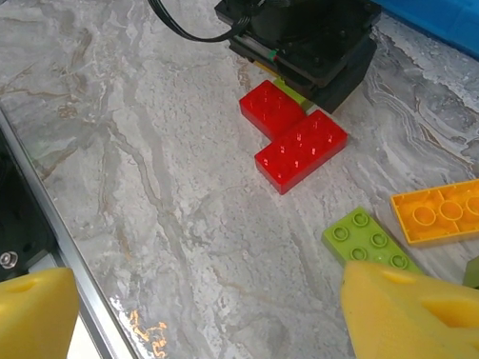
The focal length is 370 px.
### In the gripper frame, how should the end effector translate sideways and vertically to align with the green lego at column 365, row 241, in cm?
10.0 to the right, 8.4 down

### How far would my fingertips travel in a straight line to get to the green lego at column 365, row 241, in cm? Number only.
17.3

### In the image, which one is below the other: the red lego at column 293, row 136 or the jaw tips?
the jaw tips

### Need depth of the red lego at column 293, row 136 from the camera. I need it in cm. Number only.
27.9

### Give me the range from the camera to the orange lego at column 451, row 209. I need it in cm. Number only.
22.9

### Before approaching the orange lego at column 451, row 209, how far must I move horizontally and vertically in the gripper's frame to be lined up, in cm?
15.3 to the right, 6.4 down

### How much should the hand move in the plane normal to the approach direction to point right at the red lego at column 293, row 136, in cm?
6.7 to the right, 4.4 down

